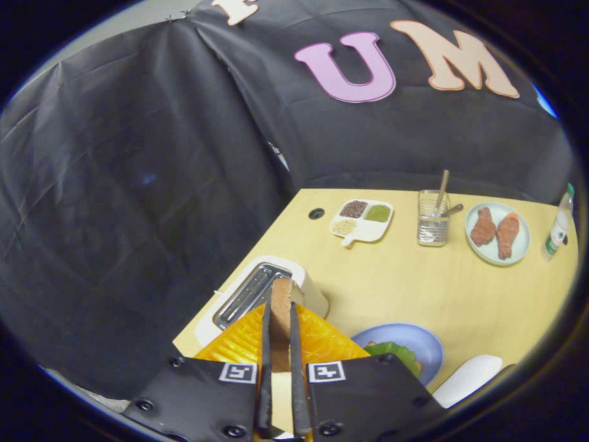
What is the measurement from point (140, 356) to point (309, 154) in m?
1.196

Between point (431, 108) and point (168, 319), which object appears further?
point (168, 319)

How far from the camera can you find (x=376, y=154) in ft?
2.210

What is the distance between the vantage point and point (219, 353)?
0.242 ft

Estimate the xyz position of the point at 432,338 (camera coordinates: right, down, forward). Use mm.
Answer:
(238, 224, 240)

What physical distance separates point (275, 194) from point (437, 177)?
2.248 ft

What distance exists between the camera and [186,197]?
679mm

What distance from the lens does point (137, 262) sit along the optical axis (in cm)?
53.6

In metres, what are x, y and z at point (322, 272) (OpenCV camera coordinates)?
(0.070, 0.145, 0.501)

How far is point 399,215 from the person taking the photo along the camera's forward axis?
1.774 feet

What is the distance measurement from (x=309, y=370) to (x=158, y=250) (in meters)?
0.713

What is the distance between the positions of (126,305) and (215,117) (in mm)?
877

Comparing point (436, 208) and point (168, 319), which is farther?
point (168, 319)

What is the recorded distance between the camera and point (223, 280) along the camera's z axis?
0.790 m

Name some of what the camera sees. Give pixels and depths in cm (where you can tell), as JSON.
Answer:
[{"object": "bottle", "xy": [559, 226]}, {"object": "white tray", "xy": [466, 378]}, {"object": "white toaster", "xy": [259, 289], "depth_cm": 32.0}, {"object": "blue plate", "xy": [422, 343], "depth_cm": 24.9}]

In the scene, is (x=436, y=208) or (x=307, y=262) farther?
(x=307, y=262)

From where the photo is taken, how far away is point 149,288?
558mm

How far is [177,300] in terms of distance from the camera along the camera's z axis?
24.97 inches
